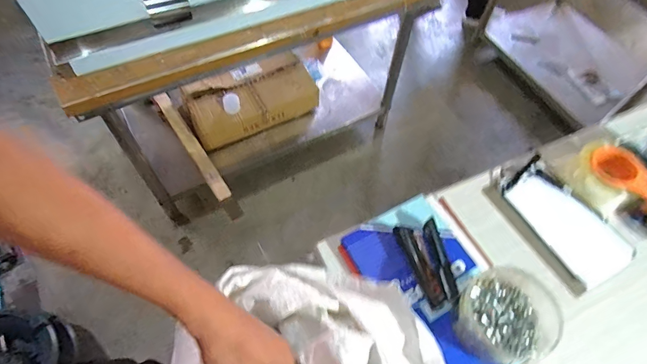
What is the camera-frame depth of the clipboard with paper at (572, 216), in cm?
67.0
